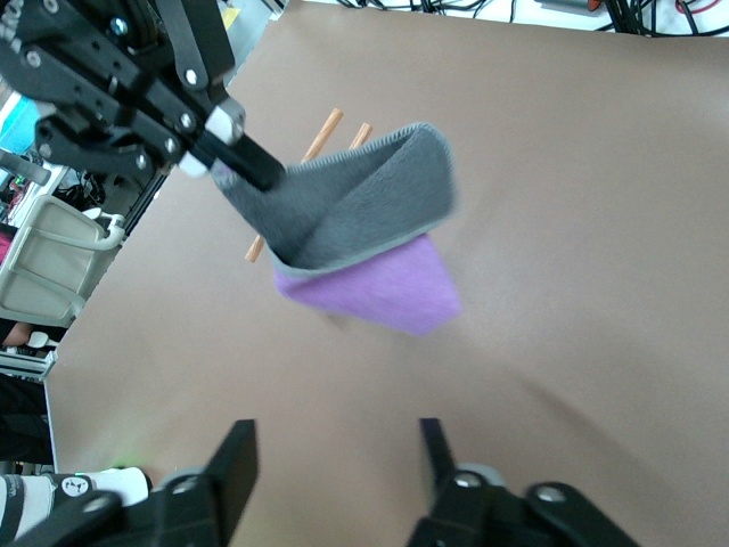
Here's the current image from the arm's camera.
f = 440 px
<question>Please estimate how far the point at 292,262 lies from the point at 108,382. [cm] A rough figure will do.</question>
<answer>89</answer>
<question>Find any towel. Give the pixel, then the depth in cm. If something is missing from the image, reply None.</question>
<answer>365,228, 25 cm</answer>
